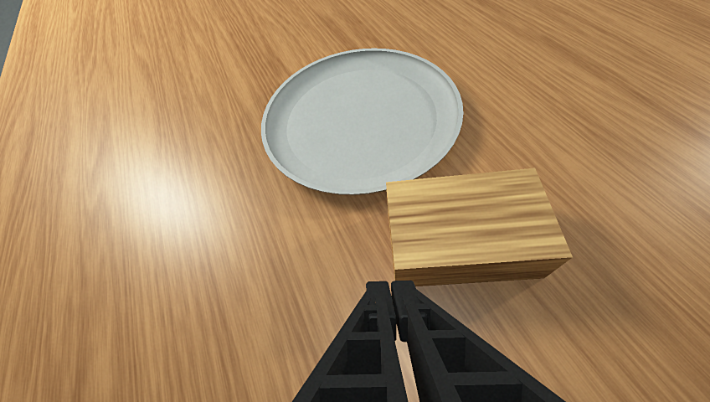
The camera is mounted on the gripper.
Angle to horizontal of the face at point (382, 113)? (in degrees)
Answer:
0
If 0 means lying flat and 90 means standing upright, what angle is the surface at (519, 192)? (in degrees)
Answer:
0
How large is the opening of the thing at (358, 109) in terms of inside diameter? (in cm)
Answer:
14.3
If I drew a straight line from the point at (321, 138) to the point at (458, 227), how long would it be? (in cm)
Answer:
12.5
